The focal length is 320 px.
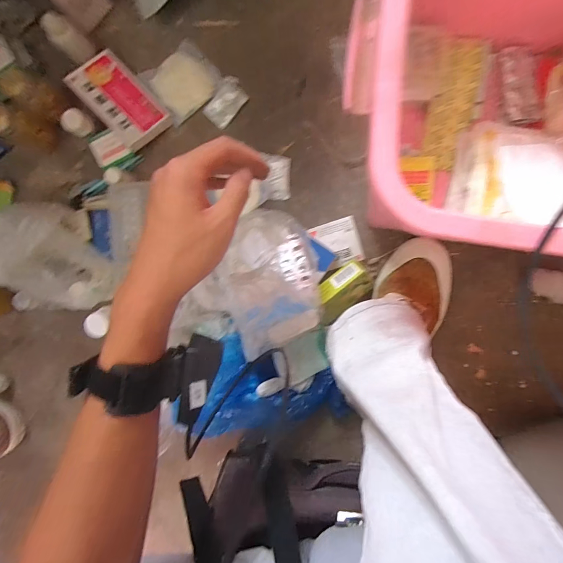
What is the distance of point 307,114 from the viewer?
50.1cm

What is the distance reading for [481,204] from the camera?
1.373 ft

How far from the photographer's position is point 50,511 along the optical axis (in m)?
0.220

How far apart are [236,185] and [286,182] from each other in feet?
0.903

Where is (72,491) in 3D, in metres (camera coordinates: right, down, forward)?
(-0.142, 0.142, 0.218)

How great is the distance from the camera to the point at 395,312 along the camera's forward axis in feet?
1.213

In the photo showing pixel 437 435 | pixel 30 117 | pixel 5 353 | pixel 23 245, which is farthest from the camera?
pixel 5 353

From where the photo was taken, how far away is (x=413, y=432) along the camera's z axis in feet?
0.747

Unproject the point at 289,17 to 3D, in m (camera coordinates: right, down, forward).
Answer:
(0.012, -0.402, 0.490)

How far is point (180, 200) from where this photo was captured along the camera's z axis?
0.227m

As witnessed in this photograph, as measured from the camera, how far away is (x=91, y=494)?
22.0 centimetres

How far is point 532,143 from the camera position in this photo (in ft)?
1.375

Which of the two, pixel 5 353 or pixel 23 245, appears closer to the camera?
pixel 23 245

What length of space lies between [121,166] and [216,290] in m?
0.251

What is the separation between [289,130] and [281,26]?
15.6 cm

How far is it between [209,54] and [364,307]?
1.484 feet

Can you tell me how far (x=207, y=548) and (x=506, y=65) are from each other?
74.5 cm

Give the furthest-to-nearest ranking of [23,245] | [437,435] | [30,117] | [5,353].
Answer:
[5,353] → [30,117] → [23,245] → [437,435]

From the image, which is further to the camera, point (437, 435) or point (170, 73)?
point (170, 73)

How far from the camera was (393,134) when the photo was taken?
9.49 inches

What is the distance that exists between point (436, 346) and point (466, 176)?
25.3 cm

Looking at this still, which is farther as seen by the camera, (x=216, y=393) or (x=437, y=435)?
(x=216, y=393)

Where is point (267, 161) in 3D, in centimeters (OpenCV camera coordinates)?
(-2.3, -18.7, 50.2)
